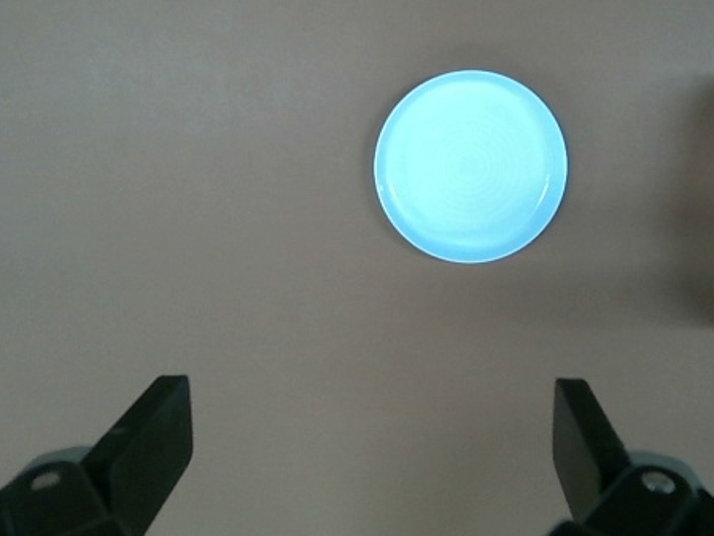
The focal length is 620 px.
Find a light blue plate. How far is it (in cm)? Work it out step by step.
Location: (471, 158)
Edge pixels: (385, 124), (555, 209)
Apparent span = √((555 - 385)² + (209 - 124)²) = 190 px
Real span ≈ 18.6 cm
Depth = focal length × real span / apparent span = 620 × 18.6 / 190 = 60.7 cm
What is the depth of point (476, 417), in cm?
63.2
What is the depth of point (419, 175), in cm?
60.5
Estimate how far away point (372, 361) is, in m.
0.626
